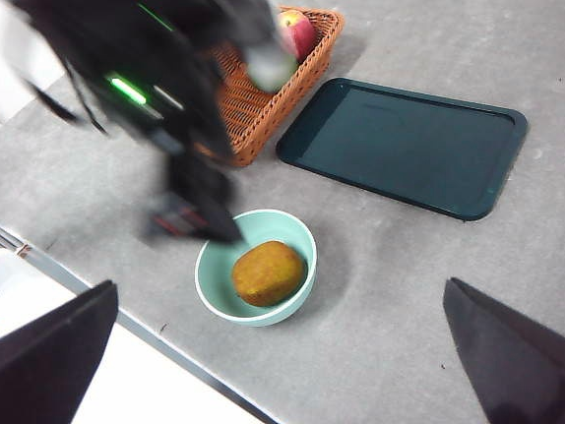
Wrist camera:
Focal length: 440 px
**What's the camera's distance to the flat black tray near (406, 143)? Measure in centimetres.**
53.3 cm

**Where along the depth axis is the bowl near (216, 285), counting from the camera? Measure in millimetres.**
442 mm

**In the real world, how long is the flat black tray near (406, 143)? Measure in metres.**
0.271 m

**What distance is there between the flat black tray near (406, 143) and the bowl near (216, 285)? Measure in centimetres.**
27.8 cm

